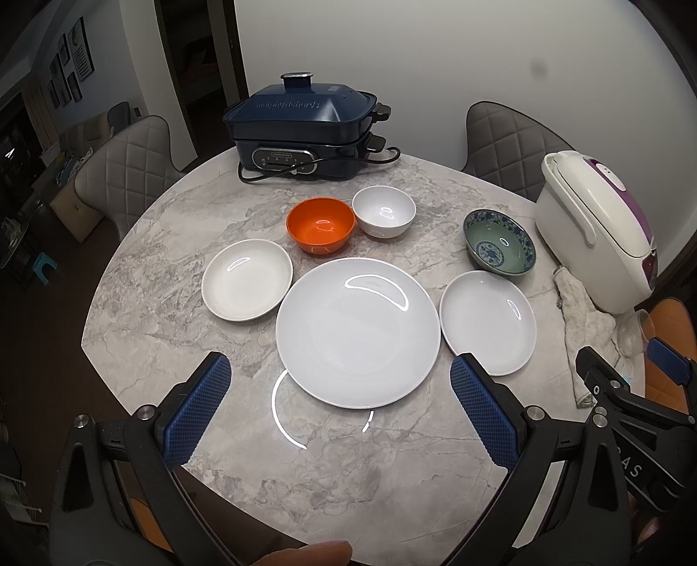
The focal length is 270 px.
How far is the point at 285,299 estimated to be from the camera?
0.38 meters

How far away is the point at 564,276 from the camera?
0.37 metres

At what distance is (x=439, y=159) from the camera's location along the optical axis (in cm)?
95.2

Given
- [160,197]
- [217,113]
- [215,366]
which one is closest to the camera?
[215,366]

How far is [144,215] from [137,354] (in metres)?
0.39

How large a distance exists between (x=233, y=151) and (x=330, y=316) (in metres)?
0.59

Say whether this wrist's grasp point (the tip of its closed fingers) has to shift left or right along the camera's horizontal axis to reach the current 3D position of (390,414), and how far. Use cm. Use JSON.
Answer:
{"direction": "right", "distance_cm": 6.5}

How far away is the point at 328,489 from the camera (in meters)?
0.25

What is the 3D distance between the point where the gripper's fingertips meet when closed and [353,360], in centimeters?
23.1

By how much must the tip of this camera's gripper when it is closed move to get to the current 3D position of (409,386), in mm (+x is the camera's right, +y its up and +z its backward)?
(86, -99, -177)

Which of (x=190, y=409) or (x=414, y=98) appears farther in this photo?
(x=414, y=98)

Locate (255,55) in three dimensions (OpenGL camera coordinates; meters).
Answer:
(-0.391, 1.028, -0.870)

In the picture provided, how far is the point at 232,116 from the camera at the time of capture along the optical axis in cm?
48.3

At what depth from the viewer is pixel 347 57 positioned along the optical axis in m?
0.77

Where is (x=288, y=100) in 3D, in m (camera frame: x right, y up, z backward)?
(-0.106, 0.362, -0.454)

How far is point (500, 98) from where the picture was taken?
2.116ft

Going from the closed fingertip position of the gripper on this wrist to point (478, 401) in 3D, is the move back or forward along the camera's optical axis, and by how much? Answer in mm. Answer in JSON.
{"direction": "back", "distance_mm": 48}

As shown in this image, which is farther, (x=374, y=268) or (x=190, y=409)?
(x=374, y=268)

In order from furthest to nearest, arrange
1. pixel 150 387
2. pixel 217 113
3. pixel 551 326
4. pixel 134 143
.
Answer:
pixel 217 113 → pixel 134 143 → pixel 551 326 → pixel 150 387

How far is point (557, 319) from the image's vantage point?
14.37 inches

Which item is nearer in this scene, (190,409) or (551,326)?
(190,409)

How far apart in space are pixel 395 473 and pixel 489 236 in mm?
431

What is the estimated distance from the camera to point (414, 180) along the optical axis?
1.865 ft

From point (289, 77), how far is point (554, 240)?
2.093 feet

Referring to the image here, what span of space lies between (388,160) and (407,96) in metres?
0.50

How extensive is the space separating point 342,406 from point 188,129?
8.265 feet

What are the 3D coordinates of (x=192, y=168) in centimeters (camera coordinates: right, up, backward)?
(-131.7, 98.3, -199.3)
